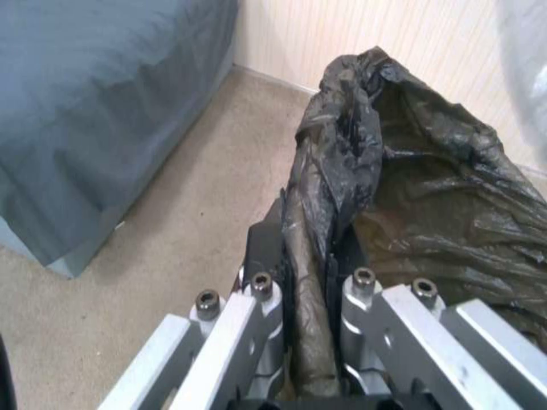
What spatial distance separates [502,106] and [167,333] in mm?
1109

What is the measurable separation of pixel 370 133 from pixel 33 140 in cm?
39.1

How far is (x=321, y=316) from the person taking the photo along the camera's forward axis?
10.4 cm

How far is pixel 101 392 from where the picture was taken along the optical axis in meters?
0.462

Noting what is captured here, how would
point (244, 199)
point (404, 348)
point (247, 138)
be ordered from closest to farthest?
point (404, 348) → point (244, 199) → point (247, 138)

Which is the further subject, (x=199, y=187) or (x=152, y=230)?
(x=199, y=187)

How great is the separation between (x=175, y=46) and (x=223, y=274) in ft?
1.199

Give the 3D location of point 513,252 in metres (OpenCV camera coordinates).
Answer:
(0.174, 0.023, 0.200)

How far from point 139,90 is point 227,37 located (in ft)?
1.446

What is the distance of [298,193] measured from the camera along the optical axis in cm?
13.3

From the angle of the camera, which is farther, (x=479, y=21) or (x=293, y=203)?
(x=479, y=21)

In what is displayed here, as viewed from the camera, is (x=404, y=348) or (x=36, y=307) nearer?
(x=404, y=348)

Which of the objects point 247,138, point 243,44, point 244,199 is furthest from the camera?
point 243,44

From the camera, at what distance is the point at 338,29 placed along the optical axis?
35.20 inches

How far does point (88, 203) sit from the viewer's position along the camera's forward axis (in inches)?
16.84

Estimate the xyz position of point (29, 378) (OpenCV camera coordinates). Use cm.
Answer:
(-40.4, 21.0, 45.9)

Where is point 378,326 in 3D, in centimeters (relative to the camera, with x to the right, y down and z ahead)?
(3.4, 2.8, 8.8)

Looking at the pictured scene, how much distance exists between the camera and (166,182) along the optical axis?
0.715 meters

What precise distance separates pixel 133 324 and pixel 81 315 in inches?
3.89

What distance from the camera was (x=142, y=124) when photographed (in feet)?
1.658

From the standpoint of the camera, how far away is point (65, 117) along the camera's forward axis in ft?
1.200

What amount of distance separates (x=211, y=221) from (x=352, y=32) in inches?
25.05

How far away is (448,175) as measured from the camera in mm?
212
